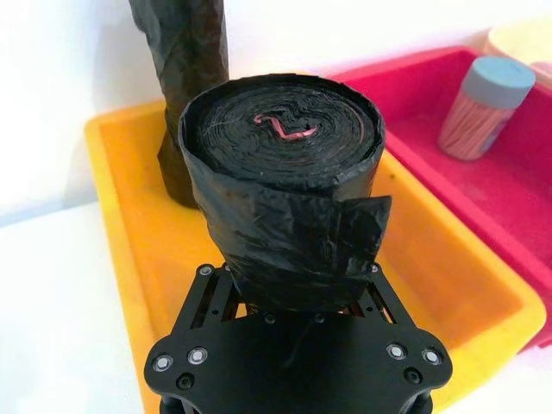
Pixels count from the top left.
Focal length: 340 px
[request] Does the point at (331, 326) appear closer to the camera than the point at (148, 13) in this picture?
[reply] yes
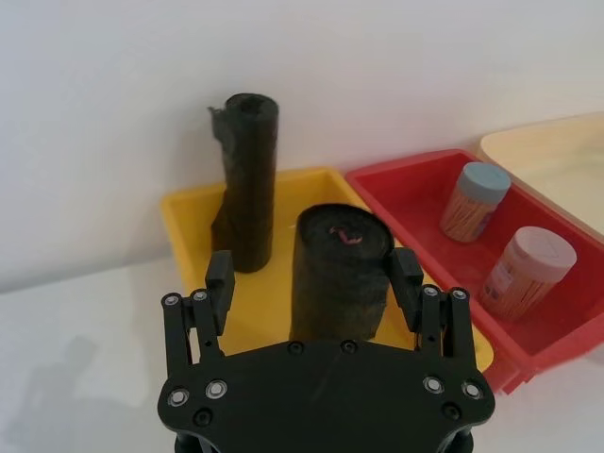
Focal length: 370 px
[request] Does the point at (207, 332) appear closer to the camera than the point at (111, 375) in this picture?
[reply] yes
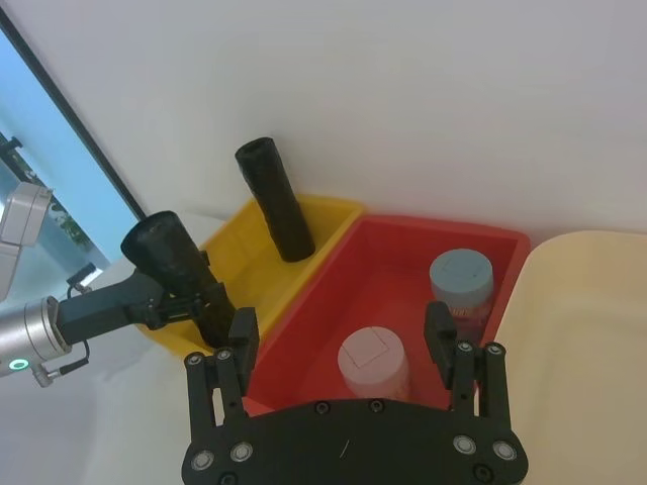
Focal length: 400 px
[request] Does the point at (330, 120) appear closer to the camera than the point at (608, 87) in this picture?
[reply] no
